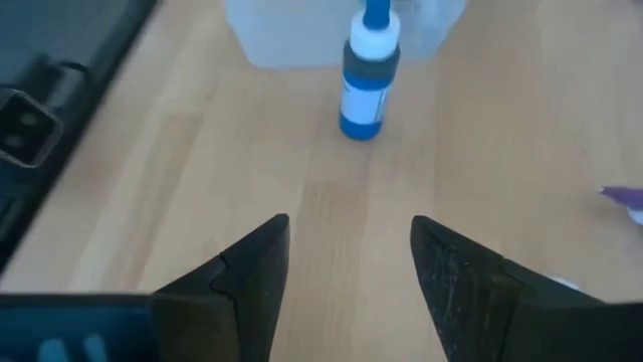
To bring the tool in line with the blue-capped bottle, nudge it right.
Looking through the camera, the blue-capped bottle is about 18 centimetres away.
Seen from the wrist camera, the blue-capped bottle sits off the gripper axis vertically, at 6 centimetres up.
